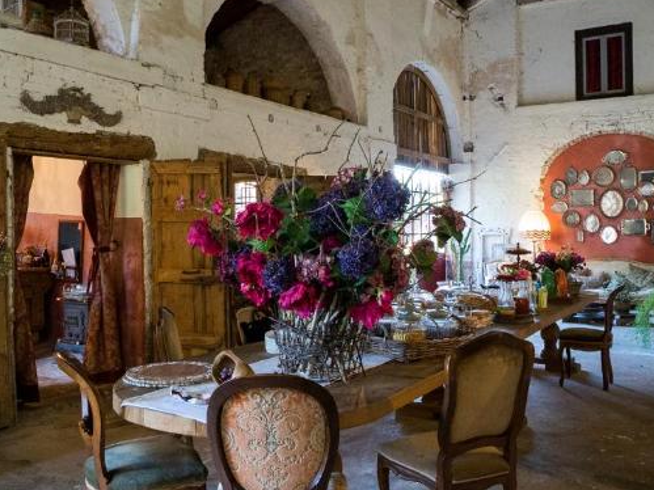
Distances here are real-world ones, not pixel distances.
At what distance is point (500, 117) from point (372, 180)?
9239mm

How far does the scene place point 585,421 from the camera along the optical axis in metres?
4.67

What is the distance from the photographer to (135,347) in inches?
221

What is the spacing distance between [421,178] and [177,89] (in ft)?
18.5

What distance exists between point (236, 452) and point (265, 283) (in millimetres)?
608

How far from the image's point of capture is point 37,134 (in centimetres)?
471

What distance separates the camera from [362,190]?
248 centimetres

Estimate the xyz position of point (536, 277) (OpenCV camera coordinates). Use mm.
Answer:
(1582, 235, 5116)

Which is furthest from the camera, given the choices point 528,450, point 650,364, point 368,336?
point 650,364

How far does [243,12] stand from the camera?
8.86m

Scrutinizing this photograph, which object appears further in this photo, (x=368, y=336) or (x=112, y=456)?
(x=368, y=336)

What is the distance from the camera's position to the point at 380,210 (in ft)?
7.78

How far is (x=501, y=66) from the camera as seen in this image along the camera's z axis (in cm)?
1106

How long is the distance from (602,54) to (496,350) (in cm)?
933

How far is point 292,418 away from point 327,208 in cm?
78

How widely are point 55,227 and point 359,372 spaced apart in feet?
22.4

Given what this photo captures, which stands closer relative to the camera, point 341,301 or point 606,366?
point 341,301

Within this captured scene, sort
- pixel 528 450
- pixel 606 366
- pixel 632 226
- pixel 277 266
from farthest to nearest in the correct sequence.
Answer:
pixel 632 226
pixel 606 366
pixel 528 450
pixel 277 266

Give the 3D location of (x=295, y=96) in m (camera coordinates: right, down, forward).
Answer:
(-0.37, -1.71, 7.56)

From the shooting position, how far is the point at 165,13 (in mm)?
5642

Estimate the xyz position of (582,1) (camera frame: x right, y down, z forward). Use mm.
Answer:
(4044, -3866, 10501)

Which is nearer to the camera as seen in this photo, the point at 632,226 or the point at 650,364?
the point at 650,364

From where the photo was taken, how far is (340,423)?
2198 mm
